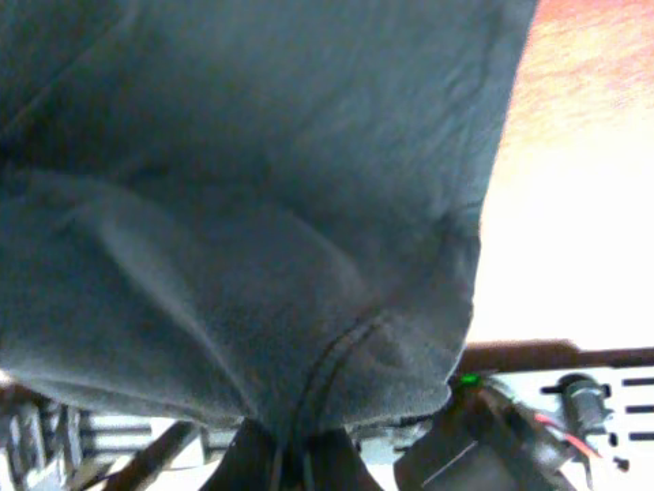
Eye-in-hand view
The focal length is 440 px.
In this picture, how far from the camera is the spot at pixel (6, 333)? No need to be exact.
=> Estimated at 27 centimeters.
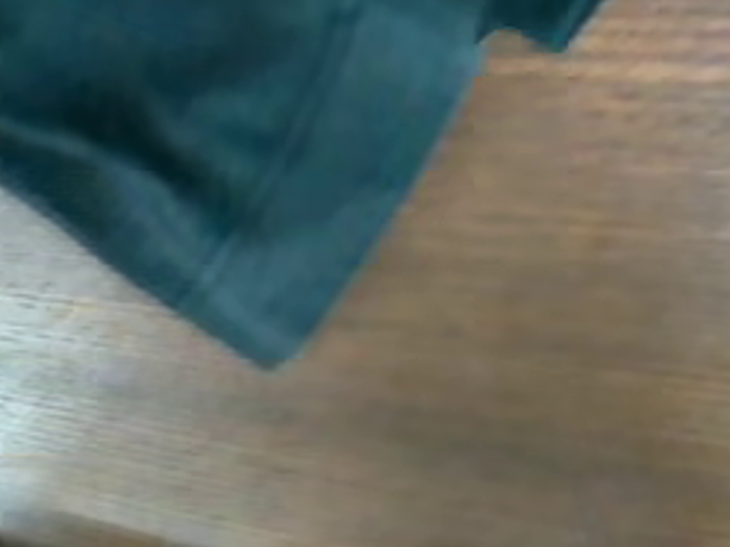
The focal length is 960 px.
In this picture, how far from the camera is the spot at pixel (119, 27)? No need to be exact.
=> Estimated at 18 centimeters.
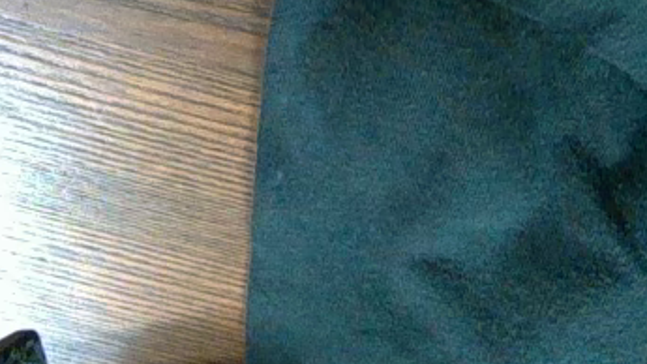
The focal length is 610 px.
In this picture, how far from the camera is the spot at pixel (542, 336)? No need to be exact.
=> Estimated at 15 centimeters.
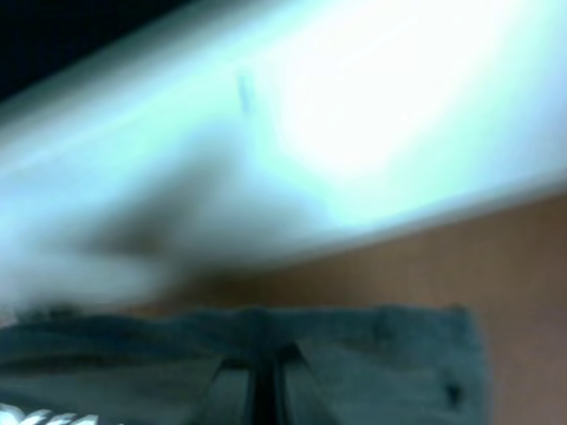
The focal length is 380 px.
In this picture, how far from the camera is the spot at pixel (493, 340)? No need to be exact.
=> Estimated at 48 centimeters.
